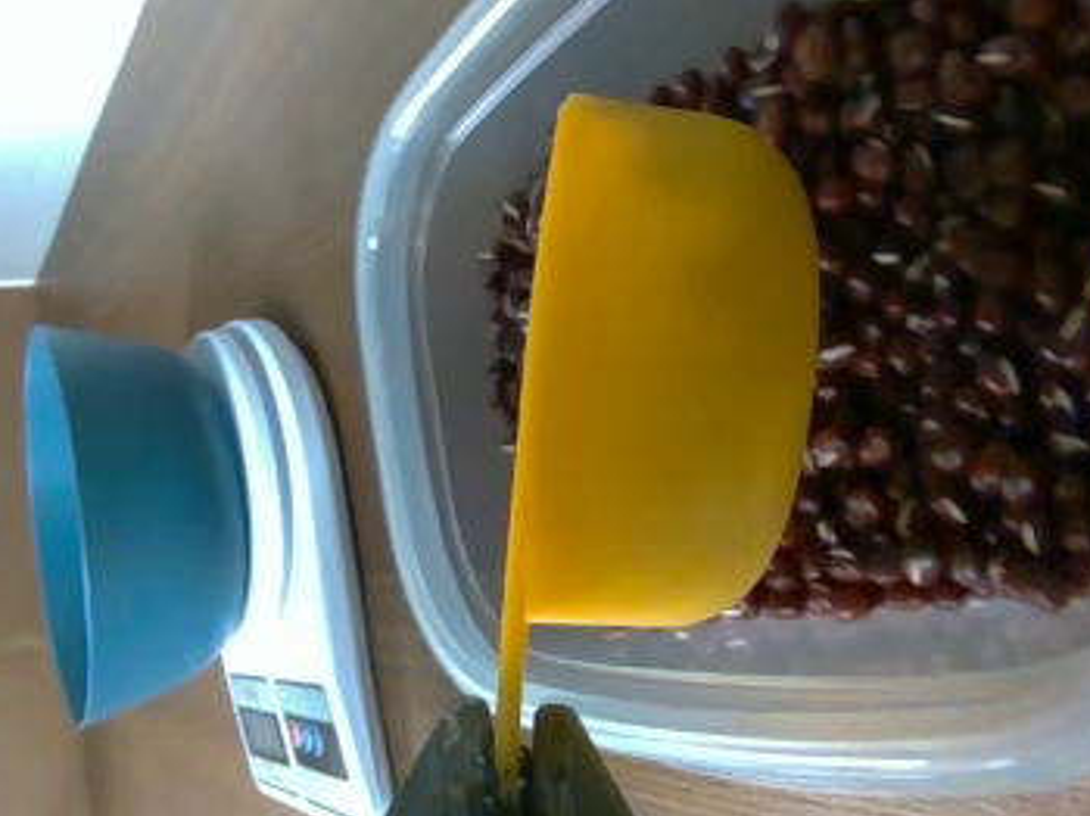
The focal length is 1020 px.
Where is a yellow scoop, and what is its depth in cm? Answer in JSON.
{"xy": [668, 384], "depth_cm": 10.4}
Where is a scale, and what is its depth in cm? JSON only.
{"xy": [294, 652], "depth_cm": 41.6}
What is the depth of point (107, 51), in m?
0.71
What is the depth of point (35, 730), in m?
1.11
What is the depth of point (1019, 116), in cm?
13.3
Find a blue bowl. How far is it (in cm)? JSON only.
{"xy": [135, 456], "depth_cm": 37.4}
